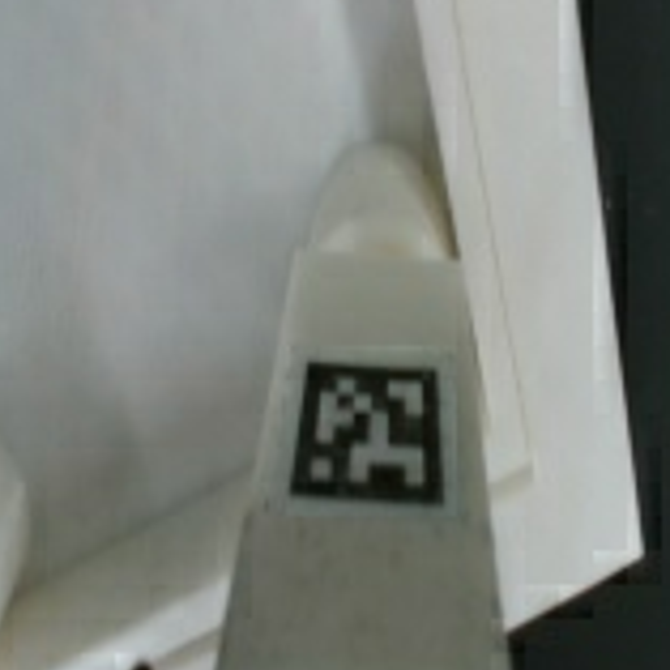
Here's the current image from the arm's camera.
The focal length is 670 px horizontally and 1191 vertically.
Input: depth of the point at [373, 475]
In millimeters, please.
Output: Approximately 91 mm
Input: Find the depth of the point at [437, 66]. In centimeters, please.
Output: Approximately 12.5 cm
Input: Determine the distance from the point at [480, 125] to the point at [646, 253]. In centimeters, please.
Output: Approximately 5.9 cm
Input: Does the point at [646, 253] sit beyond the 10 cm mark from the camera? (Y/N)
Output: Y
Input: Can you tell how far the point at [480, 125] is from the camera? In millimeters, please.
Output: Approximately 127 mm
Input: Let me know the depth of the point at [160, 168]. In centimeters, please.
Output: Approximately 16.3 cm
